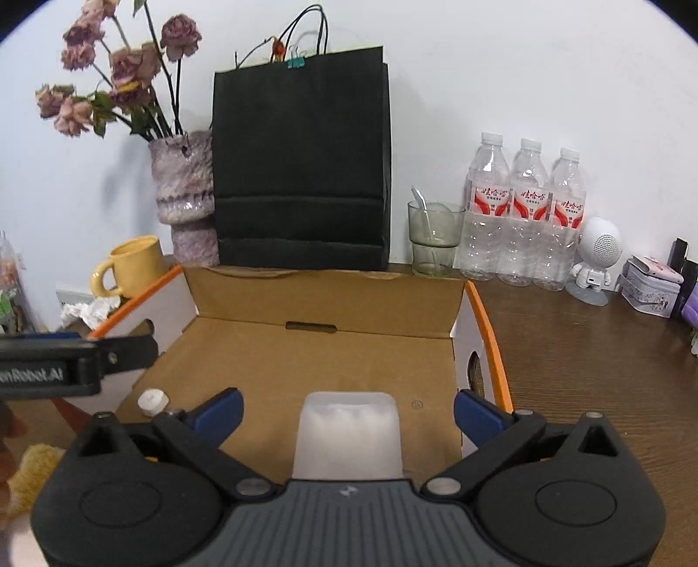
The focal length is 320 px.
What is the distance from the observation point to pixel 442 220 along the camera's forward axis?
42.3 centimetres

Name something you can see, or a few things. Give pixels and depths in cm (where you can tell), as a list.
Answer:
- decorated tin (650, 289)
- glass tumbler (431, 240)
- translucent white plastic container (347, 436): 18.6 cm

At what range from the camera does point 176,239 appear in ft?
1.622

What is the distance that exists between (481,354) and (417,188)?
34.2 centimetres

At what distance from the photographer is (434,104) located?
403mm

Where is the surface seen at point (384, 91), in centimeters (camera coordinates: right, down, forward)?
(4.0, -26.3, 31.8)

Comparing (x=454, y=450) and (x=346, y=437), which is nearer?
(x=346, y=437)

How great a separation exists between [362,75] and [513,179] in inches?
9.95

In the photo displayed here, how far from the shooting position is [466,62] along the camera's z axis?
353mm

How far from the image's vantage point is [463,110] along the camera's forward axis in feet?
1.302

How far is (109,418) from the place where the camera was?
0.071 m

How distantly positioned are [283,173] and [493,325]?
0.334 m

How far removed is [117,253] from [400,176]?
49.2cm

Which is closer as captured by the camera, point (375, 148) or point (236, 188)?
point (375, 148)

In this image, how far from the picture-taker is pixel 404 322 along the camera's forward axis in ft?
1.109

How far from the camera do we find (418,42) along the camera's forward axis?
35.2cm

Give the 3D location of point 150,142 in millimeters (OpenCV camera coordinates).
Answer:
(-320, -275, 396)

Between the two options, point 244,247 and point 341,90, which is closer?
point 341,90
